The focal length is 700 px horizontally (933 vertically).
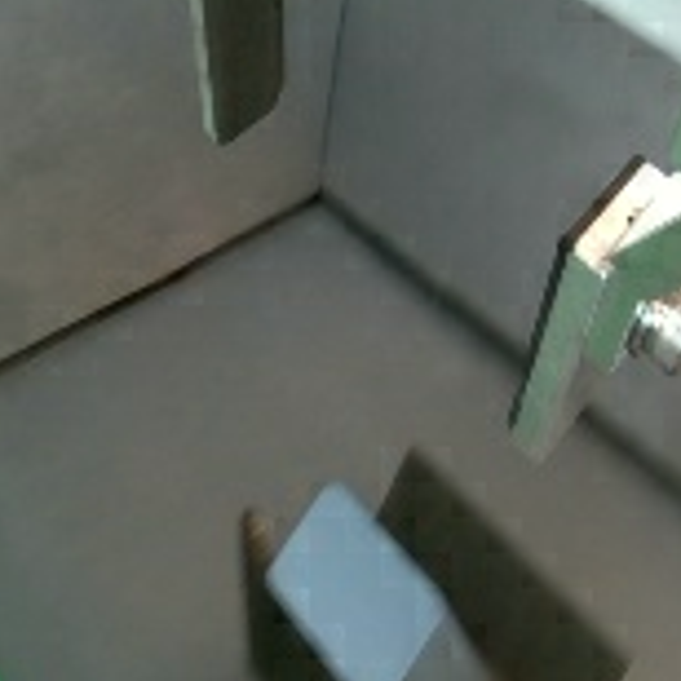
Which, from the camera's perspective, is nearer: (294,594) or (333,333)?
(294,594)

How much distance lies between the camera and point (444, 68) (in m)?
0.502

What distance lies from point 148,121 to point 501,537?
1.009 feet

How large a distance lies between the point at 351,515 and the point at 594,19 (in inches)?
13.65

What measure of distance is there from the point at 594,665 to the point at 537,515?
0.092 meters

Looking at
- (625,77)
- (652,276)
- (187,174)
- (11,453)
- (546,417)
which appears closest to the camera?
(652,276)

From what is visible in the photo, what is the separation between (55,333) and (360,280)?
0.200 metres

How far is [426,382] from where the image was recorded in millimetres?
424

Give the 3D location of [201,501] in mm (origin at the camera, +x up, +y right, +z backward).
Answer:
(-63, -72, -357)

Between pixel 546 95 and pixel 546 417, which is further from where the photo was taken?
pixel 546 95

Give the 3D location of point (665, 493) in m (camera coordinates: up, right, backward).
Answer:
(-0.063, 0.180, -0.380)

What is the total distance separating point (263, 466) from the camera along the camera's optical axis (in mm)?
375

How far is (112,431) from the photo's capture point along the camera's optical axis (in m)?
0.383

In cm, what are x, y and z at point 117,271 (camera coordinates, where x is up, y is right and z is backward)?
(3.3, -14.2, -44.2)

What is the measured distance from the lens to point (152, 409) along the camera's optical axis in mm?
395

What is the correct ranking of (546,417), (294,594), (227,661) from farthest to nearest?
(227,661) → (294,594) → (546,417)

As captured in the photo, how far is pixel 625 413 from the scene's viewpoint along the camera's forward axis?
0.394m

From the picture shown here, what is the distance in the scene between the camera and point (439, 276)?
470 mm

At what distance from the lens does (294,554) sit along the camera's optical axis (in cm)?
21.8

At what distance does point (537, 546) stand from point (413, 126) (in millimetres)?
252

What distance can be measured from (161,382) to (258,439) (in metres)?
0.069

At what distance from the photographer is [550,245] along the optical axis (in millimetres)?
436

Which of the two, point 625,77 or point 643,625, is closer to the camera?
point 643,625
